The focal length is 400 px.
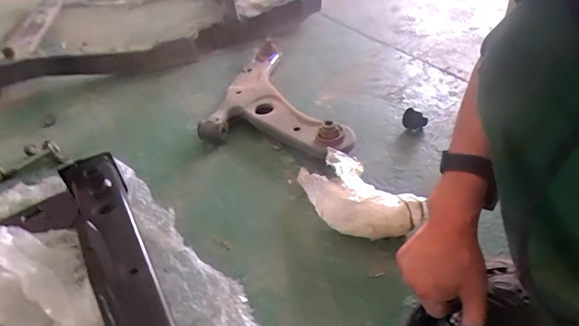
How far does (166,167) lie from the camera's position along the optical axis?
81.9 centimetres

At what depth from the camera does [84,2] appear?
153.9cm

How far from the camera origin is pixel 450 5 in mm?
1402

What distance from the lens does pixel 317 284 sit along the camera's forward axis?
1.936ft

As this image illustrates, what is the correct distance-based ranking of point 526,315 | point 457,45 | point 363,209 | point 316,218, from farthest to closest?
point 457,45, point 316,218, point 363,209, point 526,315

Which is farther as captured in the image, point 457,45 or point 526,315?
point 457,45

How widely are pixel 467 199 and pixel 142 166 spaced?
62.0 centimetres

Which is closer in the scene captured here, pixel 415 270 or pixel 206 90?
pixel 415 270

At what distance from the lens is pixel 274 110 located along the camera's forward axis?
86.6cm

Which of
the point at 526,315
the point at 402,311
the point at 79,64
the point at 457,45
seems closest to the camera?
the point at 526,315

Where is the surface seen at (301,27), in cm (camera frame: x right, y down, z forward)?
(3.8, -43.6, 127.7)

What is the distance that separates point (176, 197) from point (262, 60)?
21.02 inches

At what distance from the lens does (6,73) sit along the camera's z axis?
1026 mm

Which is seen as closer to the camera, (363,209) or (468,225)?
(468,225)

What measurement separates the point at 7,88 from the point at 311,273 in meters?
1.000

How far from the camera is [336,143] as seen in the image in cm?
75.8

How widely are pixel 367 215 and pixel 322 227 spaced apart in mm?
91

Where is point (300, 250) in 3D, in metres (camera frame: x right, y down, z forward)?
(0.017, 0.142, 0.641)

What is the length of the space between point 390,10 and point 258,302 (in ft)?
3.880

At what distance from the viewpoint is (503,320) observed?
18.85 inches

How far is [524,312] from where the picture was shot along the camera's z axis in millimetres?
479

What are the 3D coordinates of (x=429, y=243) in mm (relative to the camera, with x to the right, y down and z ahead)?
(160, 92, 454)

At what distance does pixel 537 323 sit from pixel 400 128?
469 millimetres
